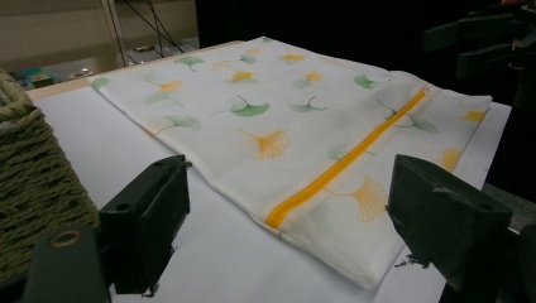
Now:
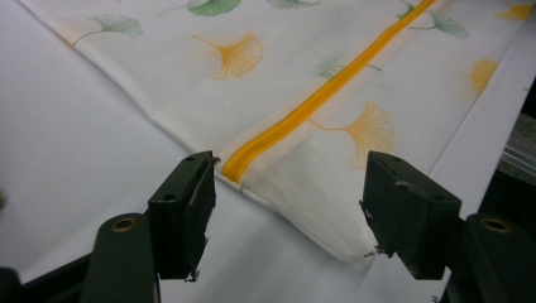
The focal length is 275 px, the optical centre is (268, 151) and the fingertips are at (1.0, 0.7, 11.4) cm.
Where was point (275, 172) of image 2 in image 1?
[303, 222]
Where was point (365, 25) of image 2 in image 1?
[362, 124]
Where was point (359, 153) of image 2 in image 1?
[363, 211]
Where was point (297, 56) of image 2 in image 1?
[313, 144]
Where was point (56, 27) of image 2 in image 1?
[142, 123]
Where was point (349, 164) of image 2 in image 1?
[356, 219]
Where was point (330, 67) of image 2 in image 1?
[338, 152]
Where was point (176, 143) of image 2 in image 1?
[231, 203]
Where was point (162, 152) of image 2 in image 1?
[220, 209]
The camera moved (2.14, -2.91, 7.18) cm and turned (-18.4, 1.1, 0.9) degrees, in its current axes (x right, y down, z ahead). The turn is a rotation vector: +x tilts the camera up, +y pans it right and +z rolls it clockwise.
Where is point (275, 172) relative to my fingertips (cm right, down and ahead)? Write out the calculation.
Same point in image 1: (303, 222)
Lens distortion: small
Without the rotation = (303, 222) rotated by (18.4, -1.1, -0.9) degrees = (297, 132)
Shift in y = 132 - 172 = -40 px
Pixels from centre = 132 - 151 = -19 px
Depth = (focal length * move down - pixels from centre * move ahead) / shift = (275 * (-2.91) - (-19) * 7.18) / (-40) = (-800.25 - (-136.42)) / (-40) = -663.83 / (-40) = 16.6 cm
Right of the camera = (x - centre x) * depth / focal length = (275 - 268) * 16.6 / 275 = 0.4 cm
Down from the camera = (y - centre y) * depth / focal length = (172 - 151) * 16.6 / 275 = 1.3 cm
From the fingertips = (right, down, depth) - fingertips = (0.4, 1.3, 16.6) - (1.0, 0.7, 11.4) = (-0.6, 0.6, 5.2) cm
Between the fingers? no
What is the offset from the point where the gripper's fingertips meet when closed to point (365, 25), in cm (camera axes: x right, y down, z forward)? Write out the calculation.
Same point in image 1: (362, 124)
Lens distortion: small
Without the rotation = (362, 124) rotated by (18.4, -1.1, -0.9) degrees = (363, 27)
Shift in x = 363 - 365 = -2 px, too small to triangulate
Depth ~ 27.2 cm
Right of the camera ~ 9.7 cm
Down from the camera ~ -12.6 cm
From the fingertips = (right, down, depth) - fingertips = (9.7, -12.6, 27.2) - (1.0, 0.7, 11.4) = (8.7, -13.3, 15.8) cm
Between the fingers? no
